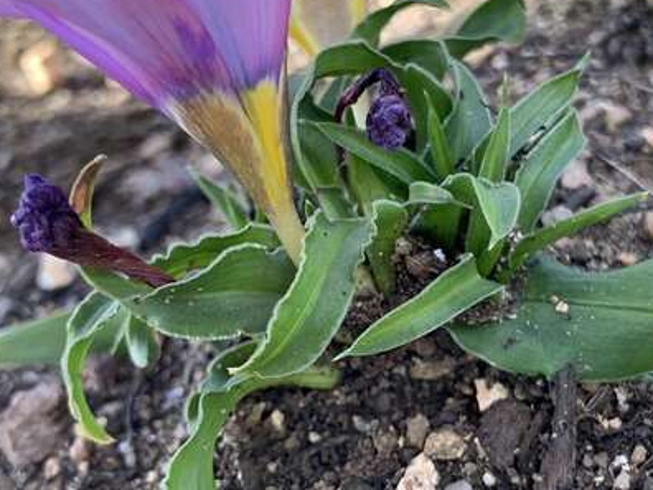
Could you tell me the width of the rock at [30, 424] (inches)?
0.5
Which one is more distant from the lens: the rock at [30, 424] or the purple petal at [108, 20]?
rock
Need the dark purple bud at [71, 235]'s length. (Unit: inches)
1.0
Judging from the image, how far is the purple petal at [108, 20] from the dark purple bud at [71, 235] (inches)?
1.5
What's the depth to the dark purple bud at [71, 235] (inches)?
10.0
